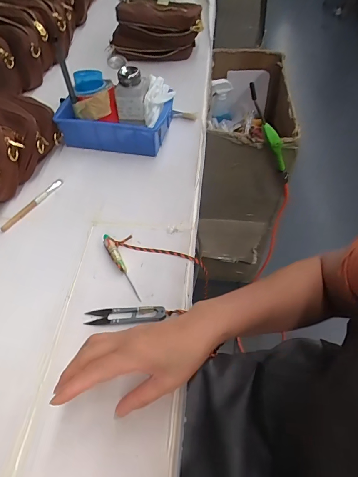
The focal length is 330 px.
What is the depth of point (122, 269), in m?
0.452
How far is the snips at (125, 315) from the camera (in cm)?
41.5
